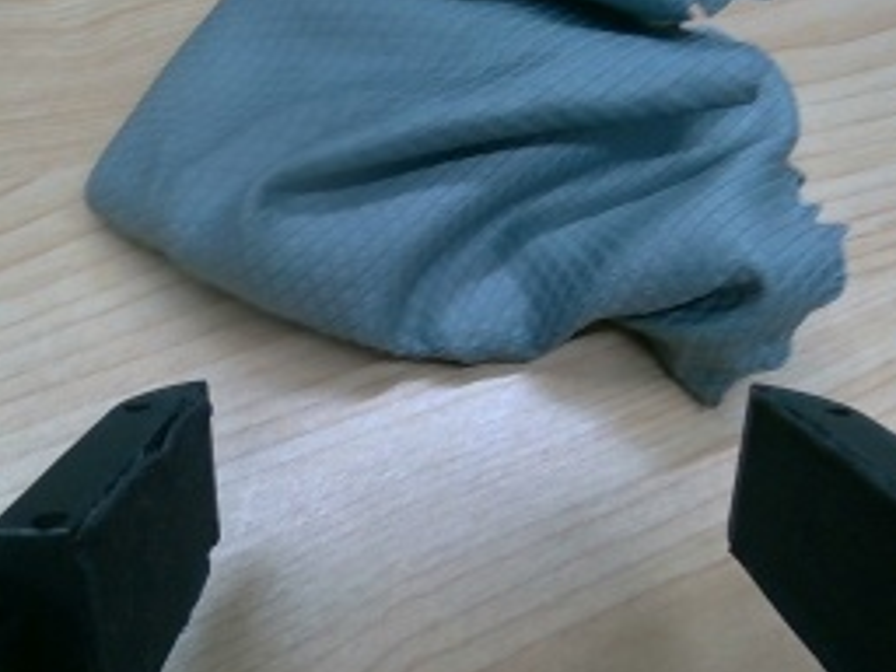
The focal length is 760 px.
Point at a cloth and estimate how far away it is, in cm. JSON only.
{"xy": [484, 162], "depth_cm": 12.8}
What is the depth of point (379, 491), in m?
0.121
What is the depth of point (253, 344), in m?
0.134
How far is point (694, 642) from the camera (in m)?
0.111
